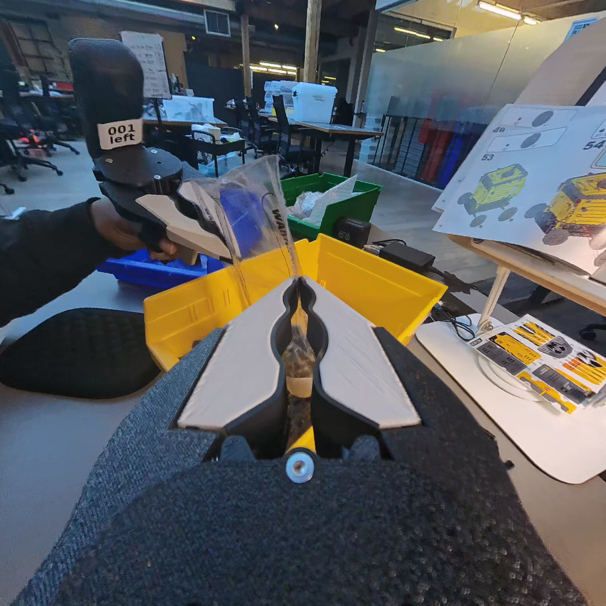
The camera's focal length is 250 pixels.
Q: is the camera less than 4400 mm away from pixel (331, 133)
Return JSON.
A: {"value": true}
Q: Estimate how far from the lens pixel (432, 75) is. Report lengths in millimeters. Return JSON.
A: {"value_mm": 3919}
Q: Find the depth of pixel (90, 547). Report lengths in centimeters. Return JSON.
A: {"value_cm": 4.4}
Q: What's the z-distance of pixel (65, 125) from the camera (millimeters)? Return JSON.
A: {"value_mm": 4537}
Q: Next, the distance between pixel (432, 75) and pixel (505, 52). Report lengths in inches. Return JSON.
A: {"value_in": 42.9}
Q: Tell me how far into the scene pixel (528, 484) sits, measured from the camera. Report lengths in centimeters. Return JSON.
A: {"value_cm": 23.9}
